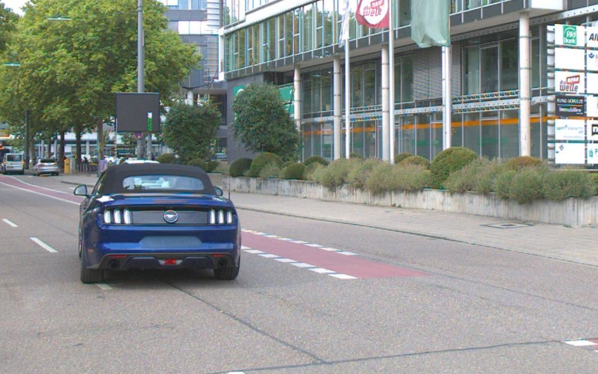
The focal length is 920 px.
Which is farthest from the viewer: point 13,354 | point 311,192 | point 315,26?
point 315,26

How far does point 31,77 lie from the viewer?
8020cm

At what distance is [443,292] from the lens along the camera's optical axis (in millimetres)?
10672

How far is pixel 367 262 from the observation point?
14.0 metres

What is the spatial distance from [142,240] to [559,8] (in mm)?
27568

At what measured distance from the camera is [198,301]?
32.1ft

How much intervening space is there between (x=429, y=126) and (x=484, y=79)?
15.6 ft

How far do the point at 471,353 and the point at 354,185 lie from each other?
21454 mm

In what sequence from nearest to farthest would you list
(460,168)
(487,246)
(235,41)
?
(487,246), (460,168), (235,41)

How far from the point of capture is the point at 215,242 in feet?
33.4

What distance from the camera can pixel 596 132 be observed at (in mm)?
20322

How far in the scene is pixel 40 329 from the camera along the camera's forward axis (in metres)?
8.36

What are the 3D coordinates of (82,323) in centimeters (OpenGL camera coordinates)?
(-202, -121, -875)

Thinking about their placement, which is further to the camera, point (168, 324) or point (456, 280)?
point (456, 280)

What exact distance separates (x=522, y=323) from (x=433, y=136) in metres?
37.4

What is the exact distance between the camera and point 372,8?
29.6 meters

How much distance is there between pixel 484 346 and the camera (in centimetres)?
746

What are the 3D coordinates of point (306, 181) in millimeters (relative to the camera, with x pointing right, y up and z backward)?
(274, 191, -33077)

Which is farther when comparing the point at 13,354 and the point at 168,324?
the point at 168,324

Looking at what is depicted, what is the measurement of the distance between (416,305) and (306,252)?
5950 millimetres

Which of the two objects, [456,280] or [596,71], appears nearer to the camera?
[456,280]

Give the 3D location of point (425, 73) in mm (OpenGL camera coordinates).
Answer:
(6013, 5122, -43531)

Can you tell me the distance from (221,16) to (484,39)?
31.7 metres
